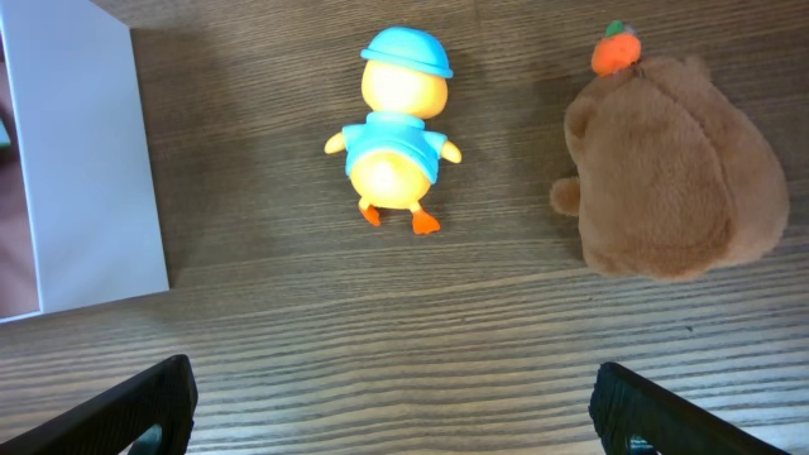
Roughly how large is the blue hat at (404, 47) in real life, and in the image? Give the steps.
Physical size ≈ 4.3 cm
Opposite edges: (373, 39), (448, 58)
Apparent size = √((448 − 373)² + (58 − 39)²) = 77 px
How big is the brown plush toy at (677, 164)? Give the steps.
Physical size ≈ 9.3 cm
Opposite edges: (632, 273), (711, 83)
Apparent size = √((711 − 632)² + (273 − 83)²) = 206 px
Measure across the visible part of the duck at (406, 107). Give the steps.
Physical size ≈ 11.3 cm
Opposite edges: (371, 223), (429, 35)
Apparent size = √((429 − 371)² + (223 − 35)²) = 197 px
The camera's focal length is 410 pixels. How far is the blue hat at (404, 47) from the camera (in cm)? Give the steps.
Distance = focal length × physical size ÷ apparent size = 410 × 4.3 ÷ 77 = 22.9 cm
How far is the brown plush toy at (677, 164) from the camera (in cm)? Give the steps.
Distance = focal length × physical size ÷ apparent size = 410 × 9.3 ÷ 206 = 18.5 cm
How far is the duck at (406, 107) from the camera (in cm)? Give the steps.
Distance = focal length × physical size ÷ apparent size = 410 × 11.3 ÷ 197 = 23.5 cm
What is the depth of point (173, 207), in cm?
28.3
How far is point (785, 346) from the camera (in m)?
0.239
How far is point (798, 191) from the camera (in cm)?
24.0
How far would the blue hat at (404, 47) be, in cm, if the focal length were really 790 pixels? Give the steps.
Distance = focal length × physical size ÷ apparent size = 790 × 4.3 ÷ 77 = 44.1 cm
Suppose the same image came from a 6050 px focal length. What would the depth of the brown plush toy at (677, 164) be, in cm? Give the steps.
Distance = focal length × physical size ÷ apparent size = 6050 × 9.3 ÷ 206 = 273.1 cm
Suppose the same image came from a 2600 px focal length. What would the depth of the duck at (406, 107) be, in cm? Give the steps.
Distance = focal length × physical size ÷ apparent size = 2600 × 11.3 ÷ 197 = 149.1 cm
